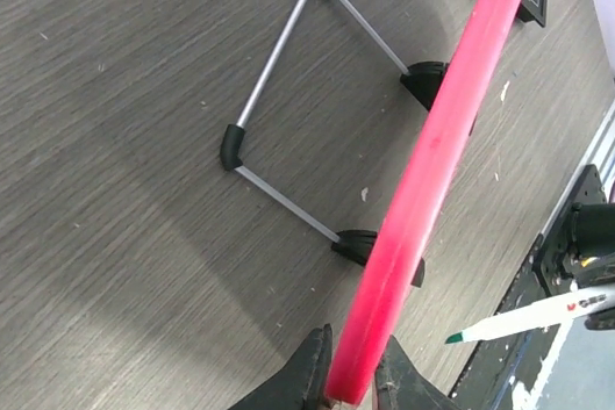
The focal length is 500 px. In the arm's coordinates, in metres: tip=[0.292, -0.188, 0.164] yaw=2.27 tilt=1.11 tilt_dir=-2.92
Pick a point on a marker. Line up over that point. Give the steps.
Marker: at (553, 310)
Where the gripper would land: (154, 322)
Error right in the image ~ 0.079 m
Error up in the image ~ 0.008 m
Image right, in the arm's axes = (cos(yaw), sin(yaw)) = (cos(2.27), sin(2.27)) = (-0.644, 0.765)
Image up, in the arm's axes = (-sin(yaw), cos(yaw)) = (-0.765, -0.644)
Move = error right * image right + error up * image up = 0.079 * (-0.644, 0.765) + 0.008 * (-0.765, -0.644) = (-0.057, 0.055) m
Goal = tip + move = (0.292, -0.188) + (-0.057, 0.055) = (0.235, -0.133) m
Distance to move = sqrt((-0.057)**2 + 0.055**2) = 0.079 m
Lined up before the move (within 0.02 m)? 0.079 >= 0.02, so no
